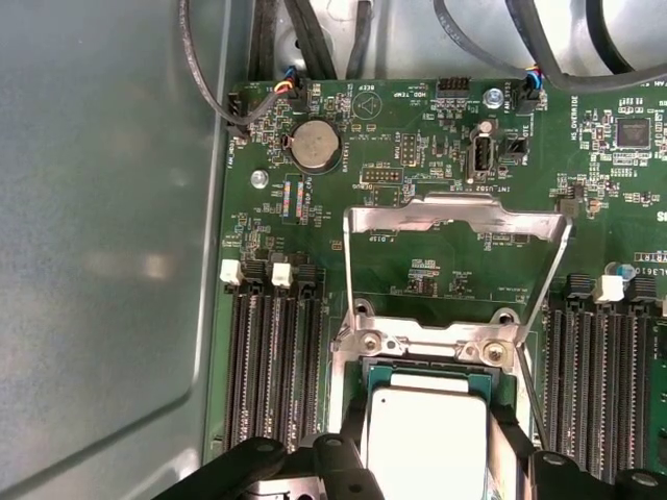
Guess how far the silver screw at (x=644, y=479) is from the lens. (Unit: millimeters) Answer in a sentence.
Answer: Its depth is about 96 mm.
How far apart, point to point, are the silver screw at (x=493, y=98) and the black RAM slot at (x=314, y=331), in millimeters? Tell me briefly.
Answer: Straight line: 116 mm.
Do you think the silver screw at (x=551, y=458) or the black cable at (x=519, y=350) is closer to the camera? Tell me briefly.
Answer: The silver screw, by the look of it.
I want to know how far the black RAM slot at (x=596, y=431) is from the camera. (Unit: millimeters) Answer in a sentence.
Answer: It's about 146 mm away.
